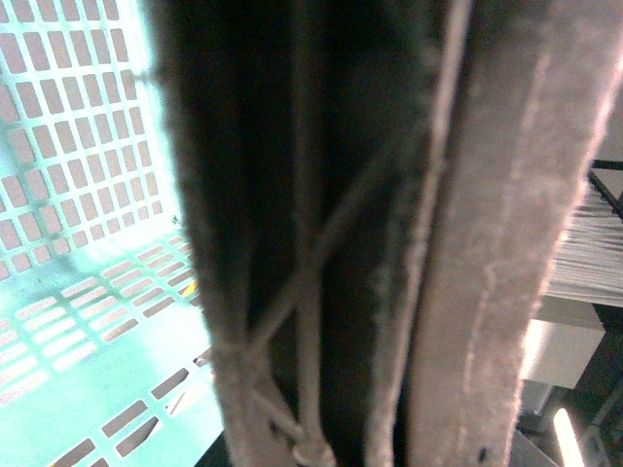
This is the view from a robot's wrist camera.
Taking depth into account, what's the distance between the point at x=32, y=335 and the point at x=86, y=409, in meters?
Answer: 0.072 meters
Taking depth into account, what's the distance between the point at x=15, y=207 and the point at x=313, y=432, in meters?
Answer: 0.277 meters
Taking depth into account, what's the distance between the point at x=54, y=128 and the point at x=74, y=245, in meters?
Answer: 0.084 meters
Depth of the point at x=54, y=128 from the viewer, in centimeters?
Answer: 25.4 centimeters
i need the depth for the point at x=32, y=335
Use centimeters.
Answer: 24.1 centimeters
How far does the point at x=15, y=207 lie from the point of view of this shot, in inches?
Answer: 9.9 inches
